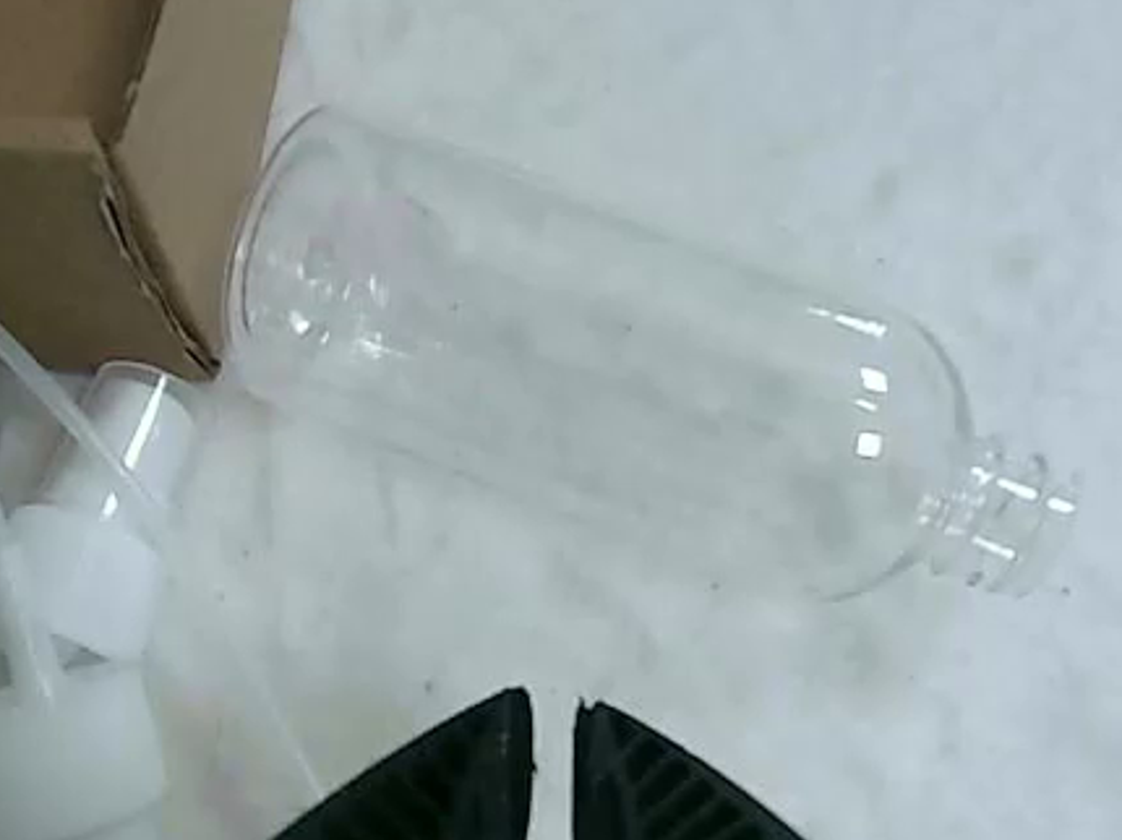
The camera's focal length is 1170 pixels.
**Question:** closer one? the cardboard box seen at (66, 121) / the bottle seen at (763, 434)
**Answer:** Closer: the cardboard box

**Question:** What is the longest dimension of the bottle seen at (763, 434)? [meters] Roughly is fine.
**Answer:** It's 0.14 meters long.

**Question:** How far are the bottle seen at (763, 434) and the cardboard box seen at (66, 121) from each other? [meters] Roughly is fine.
**Answer:** ~0.10 meters

